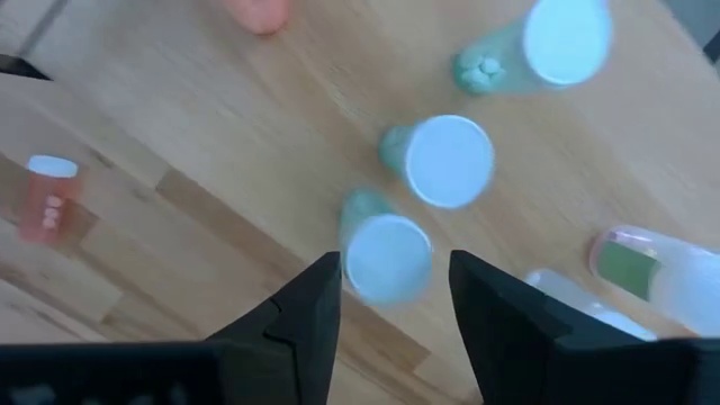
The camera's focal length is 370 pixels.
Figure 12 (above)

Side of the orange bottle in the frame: left.
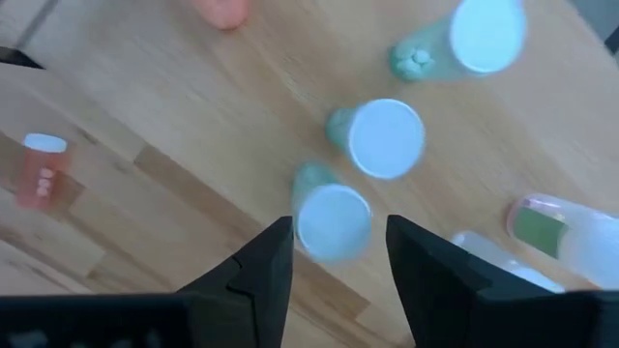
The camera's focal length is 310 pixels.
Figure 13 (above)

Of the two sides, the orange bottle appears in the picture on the left.
